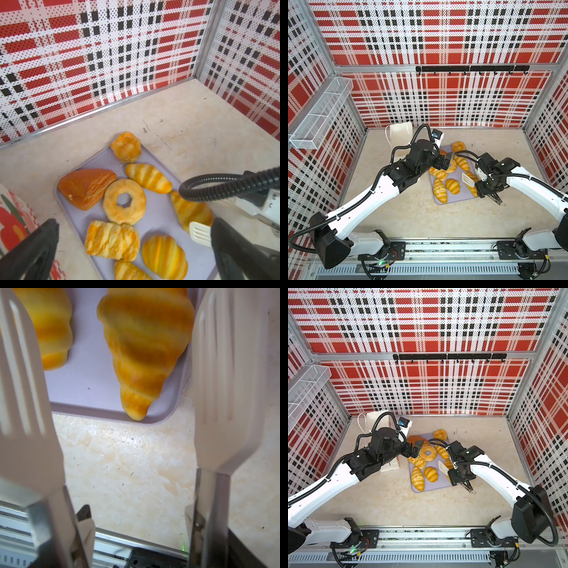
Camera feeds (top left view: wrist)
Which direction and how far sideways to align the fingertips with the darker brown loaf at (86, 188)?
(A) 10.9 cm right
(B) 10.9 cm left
(B)
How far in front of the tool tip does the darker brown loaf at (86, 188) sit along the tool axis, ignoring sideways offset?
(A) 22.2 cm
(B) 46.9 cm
(A)
